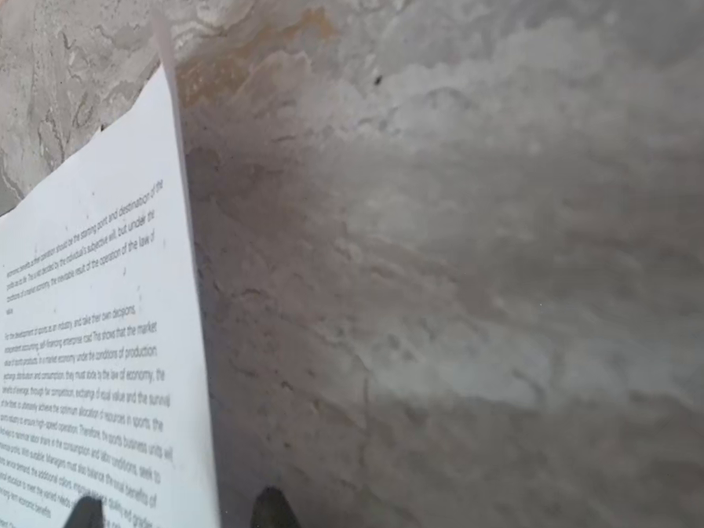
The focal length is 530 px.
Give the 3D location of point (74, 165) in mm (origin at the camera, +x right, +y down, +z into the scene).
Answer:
(-100, -34, 173)

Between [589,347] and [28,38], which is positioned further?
[28,38]

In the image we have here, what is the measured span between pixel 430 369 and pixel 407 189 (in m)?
0.028

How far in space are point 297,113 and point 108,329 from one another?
0.085m

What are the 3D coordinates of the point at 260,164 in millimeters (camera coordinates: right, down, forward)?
(-21, -21, 120)

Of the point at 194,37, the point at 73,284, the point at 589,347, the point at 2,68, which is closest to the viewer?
the point at 589,347

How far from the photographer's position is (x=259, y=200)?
120 millimetres

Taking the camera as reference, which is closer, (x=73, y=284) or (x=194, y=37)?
(x=194, y=37)

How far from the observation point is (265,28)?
0.124m

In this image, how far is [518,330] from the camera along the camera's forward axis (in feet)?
0.287

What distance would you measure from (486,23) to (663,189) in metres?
0.034

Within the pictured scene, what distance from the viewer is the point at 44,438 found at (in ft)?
0.563

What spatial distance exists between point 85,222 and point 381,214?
0.369 feet

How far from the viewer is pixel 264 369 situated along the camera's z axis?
11.5cm

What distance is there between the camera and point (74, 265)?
167mm

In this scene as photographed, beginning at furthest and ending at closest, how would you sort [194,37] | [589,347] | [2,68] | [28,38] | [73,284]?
[2,68], [28,38], [73,284], [194,37], [589,347]

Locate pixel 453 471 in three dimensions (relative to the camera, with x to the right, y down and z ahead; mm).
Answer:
(13, 29, 91)

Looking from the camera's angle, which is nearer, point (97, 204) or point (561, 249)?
point (561, 249)

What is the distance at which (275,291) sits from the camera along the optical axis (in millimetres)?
115

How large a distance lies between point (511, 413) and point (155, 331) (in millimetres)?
84

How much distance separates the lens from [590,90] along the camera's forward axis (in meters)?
0.085

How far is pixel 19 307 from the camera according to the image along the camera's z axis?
201mm

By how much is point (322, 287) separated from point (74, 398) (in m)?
0.105
